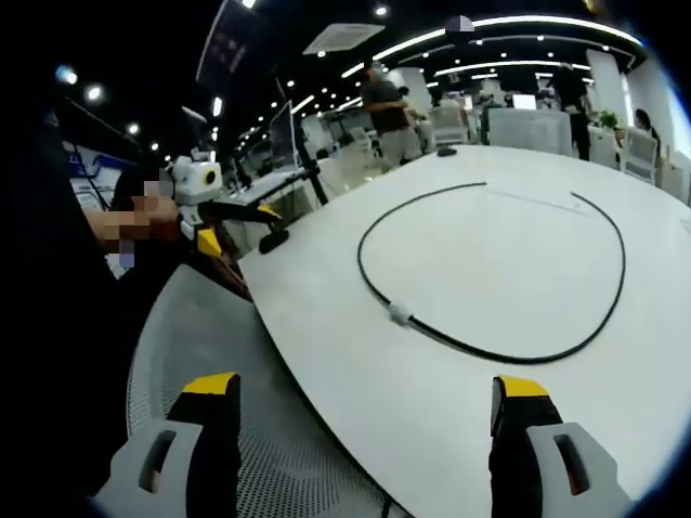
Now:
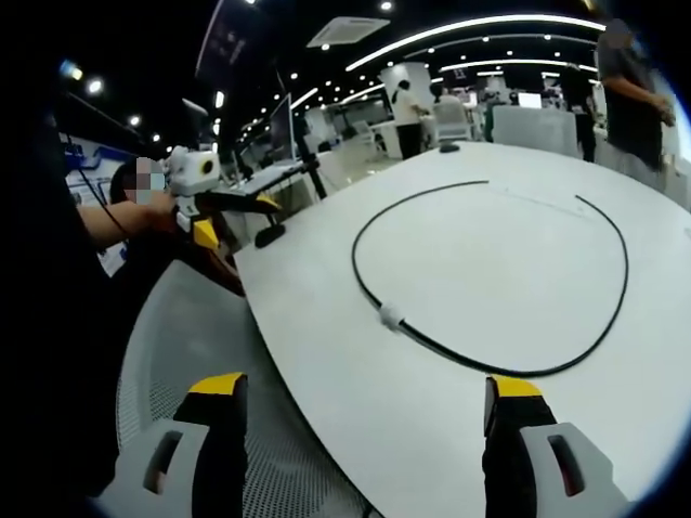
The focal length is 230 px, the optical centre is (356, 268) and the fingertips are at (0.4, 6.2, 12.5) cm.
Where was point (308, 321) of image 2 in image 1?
[317, 321]
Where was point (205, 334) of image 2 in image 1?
[214, 337]
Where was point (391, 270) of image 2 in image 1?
[397, 269]
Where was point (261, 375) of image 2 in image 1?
[273, 377]
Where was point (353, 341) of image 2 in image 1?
[364, 339]
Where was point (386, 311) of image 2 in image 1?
[394, 308]
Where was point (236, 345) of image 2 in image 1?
[246, 348]
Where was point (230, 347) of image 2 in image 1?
[240, 350]
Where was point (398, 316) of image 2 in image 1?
[406, 313]
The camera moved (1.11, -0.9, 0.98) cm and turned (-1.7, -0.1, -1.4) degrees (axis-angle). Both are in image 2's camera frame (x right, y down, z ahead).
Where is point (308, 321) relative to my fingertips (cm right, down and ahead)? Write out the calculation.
Same point in image 1: (317, 321)
Lens distortion: small
Corrected for the turn = (317, 321) rotated by (1.7, 0.1, 1.4) degrees = (316, 313)
Parallax in x = 316 - 308 = 8 px, too small to triangulate
Estimated depth ≈ 31.6 cm
Right of the camera ≈ -6.9 cm
Down from the camera ≈ 7.6 cm
Offset = (right, down, depth) - fingertips = (-6.9, 7.6, 31.6) - (0.4, 6.2, 12.5) = (-7.3, 1.4, 19.1) cm
If I closed now, would that point be between the fingertips? no
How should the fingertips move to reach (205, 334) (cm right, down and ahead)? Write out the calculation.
Same point in image 1: (214, 337)
Lens distortion: too large to triangulate
Estimated depth ≈ 27.0 cm
Right of the camera ≈ -22.0 cm
Down from the camera ≈ 9.6 cm
Offset = (right, down, depth) - fingertips = (-22.0, 9.6, 27.0) - (0.4, 6.2, 12.5) = (-22.4, 3.4, 14.5) cm
If I closed now, would that point be between the fingertips? no
